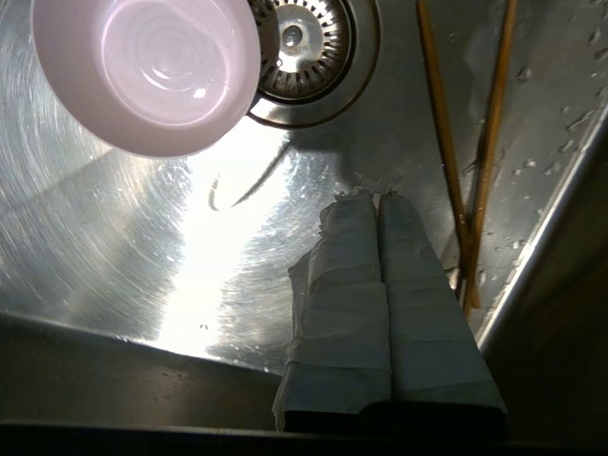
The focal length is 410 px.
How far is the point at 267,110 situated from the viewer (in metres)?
0.296

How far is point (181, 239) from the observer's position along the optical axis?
1.049 ft

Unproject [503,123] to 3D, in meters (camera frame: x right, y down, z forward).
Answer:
(0.151, -0.079, 0.298)

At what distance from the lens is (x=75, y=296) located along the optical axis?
332mm

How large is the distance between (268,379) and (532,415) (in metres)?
0.207

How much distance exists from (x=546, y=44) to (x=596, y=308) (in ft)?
0.631

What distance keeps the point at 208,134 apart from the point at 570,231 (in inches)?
11.19

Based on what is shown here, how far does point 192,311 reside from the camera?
1.097ft

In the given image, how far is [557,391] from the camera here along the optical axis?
0.278 metres

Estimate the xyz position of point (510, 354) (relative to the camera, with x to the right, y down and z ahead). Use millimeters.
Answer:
(171, 105, 324)

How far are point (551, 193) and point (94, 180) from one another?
35.0cm

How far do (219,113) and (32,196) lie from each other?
0.151 metres

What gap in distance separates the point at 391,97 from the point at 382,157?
4.4 cm

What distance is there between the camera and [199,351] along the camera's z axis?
342mm

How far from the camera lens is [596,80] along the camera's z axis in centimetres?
28.8

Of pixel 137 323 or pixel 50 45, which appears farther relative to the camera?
pixel 137 323

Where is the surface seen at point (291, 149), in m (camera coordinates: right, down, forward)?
(-0.009, -0.058, 0.303)

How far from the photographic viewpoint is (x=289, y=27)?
0.282m

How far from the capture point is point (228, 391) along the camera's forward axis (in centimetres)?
32.3
